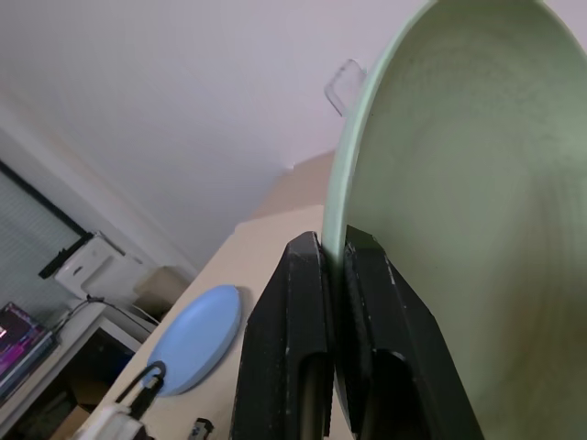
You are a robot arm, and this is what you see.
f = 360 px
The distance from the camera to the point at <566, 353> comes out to 149 mm.
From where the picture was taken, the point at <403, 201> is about 123 mm away.
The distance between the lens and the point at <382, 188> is 116 mm.
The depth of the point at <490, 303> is 148 mm.
